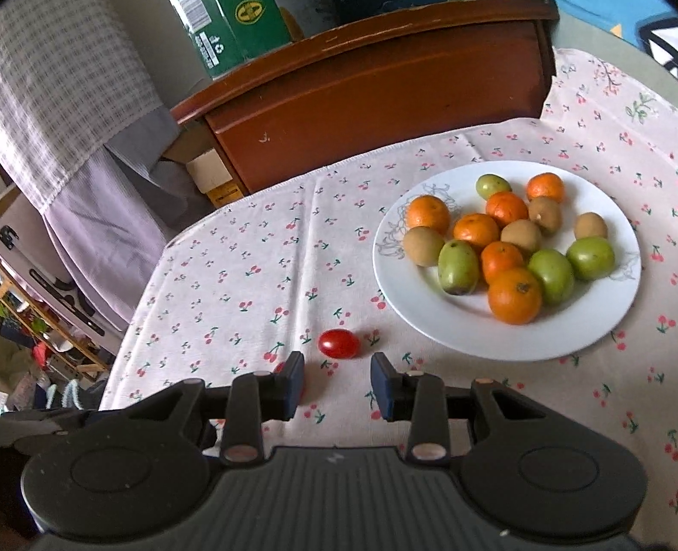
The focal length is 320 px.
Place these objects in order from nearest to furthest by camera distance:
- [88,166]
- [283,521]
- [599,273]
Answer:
[283,521] → [599,273] → [88,166]

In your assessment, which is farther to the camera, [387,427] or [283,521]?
[387,427]

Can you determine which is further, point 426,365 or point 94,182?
point 94,182

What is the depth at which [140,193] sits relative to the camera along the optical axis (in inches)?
19.03

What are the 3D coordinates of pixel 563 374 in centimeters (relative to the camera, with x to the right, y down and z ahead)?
(12.0, 5.2, 13.4)

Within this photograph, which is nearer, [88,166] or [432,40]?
[432,40]

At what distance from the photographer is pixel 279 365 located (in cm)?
19.8

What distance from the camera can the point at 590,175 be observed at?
223 mm

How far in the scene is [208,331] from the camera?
265mm

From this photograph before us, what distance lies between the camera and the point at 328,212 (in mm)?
319

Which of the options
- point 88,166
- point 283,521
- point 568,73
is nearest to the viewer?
point 283,521

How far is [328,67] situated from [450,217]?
21.6 cm

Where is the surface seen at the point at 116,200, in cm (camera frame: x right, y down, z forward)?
(-40.2, -13.9, 46.5)

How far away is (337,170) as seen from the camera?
1.222ft

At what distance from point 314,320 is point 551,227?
0.182 meters

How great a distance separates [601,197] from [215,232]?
1.384 feet

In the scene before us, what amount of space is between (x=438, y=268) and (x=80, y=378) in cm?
112.3

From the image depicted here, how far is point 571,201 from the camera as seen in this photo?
20.3 cm

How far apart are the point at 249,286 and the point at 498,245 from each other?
21.3cm

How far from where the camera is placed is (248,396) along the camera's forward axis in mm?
78

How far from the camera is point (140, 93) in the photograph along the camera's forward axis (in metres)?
0.471

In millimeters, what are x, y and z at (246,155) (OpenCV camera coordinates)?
(-119, -157, 382)

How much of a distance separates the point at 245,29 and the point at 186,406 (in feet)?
1.171
